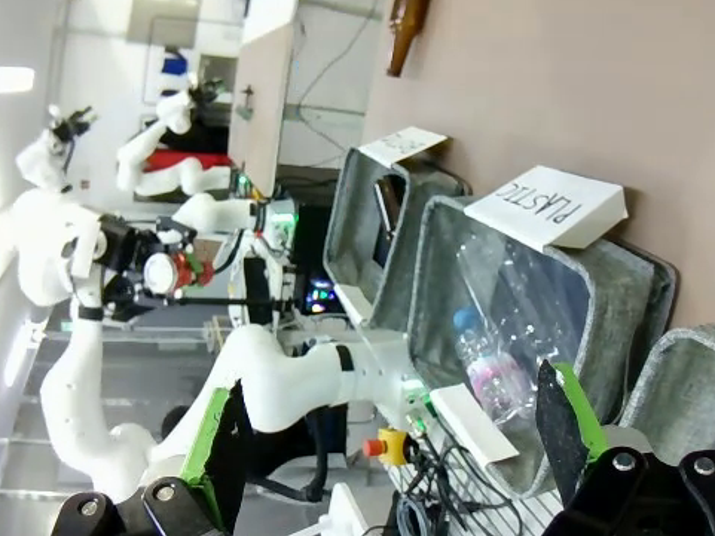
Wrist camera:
- Seen from the camera, which is farther off, the spot at pixel 684,308 or the spot at pixel 666,394?
- The spot at pixel 684,308
- Can you see whether the spot at pixel 617,132 or the spot at pixel 122,239 is farther from the camera?
- The spot at pixel 122,239
- What depth would a depth sensor at the camera report for the spot at pixel 688,379?
- 33.4 centimetres
- Please tell me the depth of the spot at pixel 602,144 as seen from the camera.
- 47.9 centimetres
- What's the 3D distance the spot at pixel 602,144 to the spot at pixel 122,239?
- 62.5 centimetres
- Not the pixel distance, the real one: how far is the spot at pixel 666,394 from the spot at pixel 296,85?
- 192.9 centimetres
